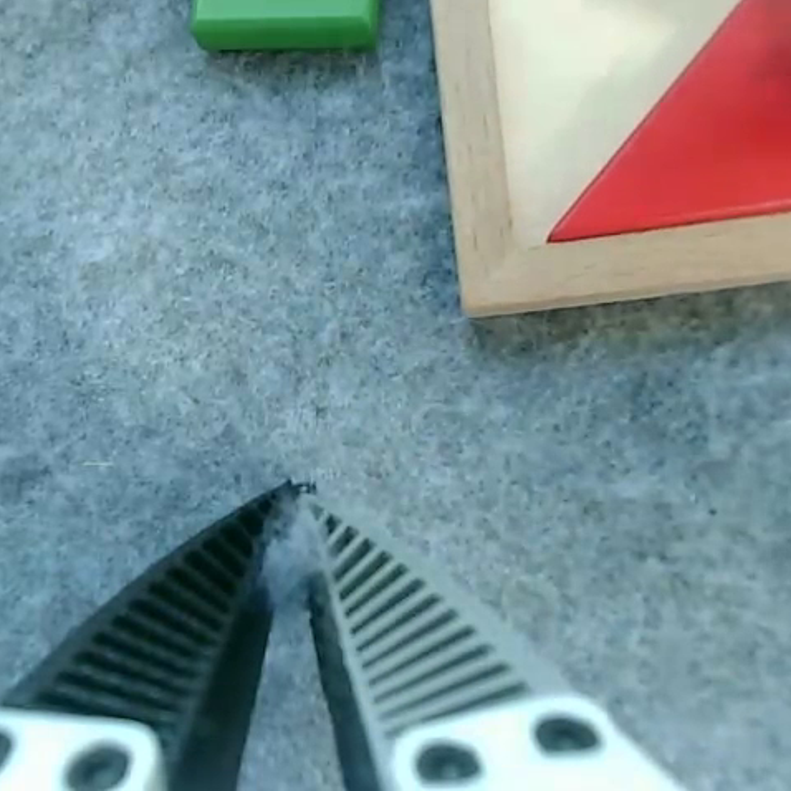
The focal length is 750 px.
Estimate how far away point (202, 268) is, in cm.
14.6
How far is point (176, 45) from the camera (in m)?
0.152
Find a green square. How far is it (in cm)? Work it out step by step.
Pixel: (225, 22)
Edges: (192, 23), (376, 23)
Size in pixels = 376 - 192 = 184 px
Real size: about 3.5 cm
Depth = focal length * real size / size in pixels = 750 * 3.5 / 184 = 14.3 cm
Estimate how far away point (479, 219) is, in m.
0.128
